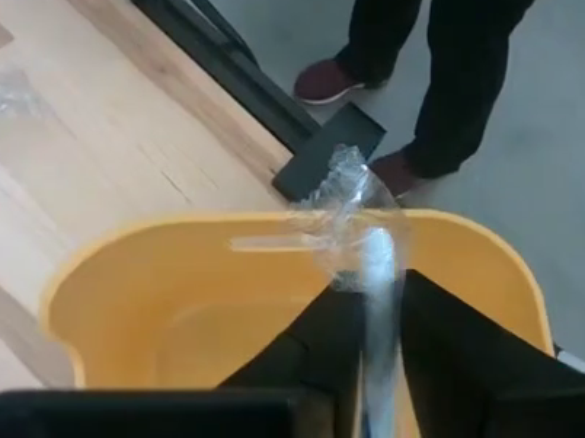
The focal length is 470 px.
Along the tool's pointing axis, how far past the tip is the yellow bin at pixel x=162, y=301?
That'd be 6.4 cm.
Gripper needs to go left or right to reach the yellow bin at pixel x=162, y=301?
Left for the yellow bin at pixel x=162, y=301.
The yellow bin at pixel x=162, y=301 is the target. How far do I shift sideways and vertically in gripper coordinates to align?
Move the gripper 8.0 cm left and 4.7 cm down.
